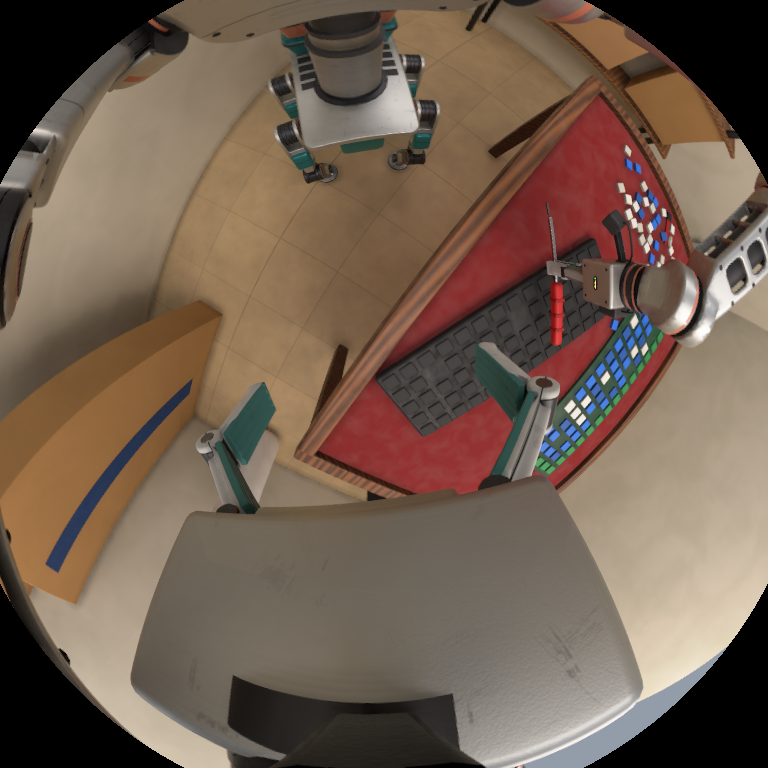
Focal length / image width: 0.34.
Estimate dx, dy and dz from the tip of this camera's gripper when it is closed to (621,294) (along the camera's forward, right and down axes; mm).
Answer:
(44, 307, -108)

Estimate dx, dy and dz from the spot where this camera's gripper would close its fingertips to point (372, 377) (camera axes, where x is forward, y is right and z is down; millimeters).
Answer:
(389, -15, -10)

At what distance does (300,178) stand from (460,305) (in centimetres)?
102.6

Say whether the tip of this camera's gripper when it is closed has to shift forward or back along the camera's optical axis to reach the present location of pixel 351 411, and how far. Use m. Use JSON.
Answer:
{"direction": "forward", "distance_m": 0.428}

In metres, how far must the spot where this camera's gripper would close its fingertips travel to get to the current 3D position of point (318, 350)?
1.187

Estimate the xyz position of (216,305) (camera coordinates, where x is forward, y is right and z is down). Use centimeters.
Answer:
(114.4, -88.8, -41.6)

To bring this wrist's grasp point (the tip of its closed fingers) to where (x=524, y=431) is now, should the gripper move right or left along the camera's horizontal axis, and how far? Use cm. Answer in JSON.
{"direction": "right", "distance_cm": 6.2}

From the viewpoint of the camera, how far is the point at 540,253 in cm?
43.7

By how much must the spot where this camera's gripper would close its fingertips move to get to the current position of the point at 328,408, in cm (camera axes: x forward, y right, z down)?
(39.9, -11.4, 5.9)

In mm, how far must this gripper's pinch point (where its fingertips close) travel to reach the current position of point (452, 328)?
369

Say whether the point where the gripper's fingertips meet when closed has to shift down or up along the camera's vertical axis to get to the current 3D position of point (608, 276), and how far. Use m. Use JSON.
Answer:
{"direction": "up", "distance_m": 0.127}

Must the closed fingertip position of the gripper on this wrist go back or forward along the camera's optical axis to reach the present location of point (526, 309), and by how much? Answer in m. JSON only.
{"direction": "forward", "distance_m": 0.301}

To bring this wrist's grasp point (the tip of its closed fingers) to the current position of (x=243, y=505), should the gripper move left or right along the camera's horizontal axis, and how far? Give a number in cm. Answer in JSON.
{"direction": "left", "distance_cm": 4.0}

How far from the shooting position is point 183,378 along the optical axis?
1.045 metres

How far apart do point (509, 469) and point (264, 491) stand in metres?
1.689

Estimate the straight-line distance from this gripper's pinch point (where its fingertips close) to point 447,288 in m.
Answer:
0.379

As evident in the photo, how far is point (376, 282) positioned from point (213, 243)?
0.876 metres

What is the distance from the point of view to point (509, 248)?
43.6 cm

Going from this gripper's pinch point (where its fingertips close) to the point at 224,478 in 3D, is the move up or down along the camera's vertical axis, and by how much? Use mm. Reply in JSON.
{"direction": "down", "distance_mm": 43}

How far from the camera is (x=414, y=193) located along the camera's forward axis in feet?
3.136
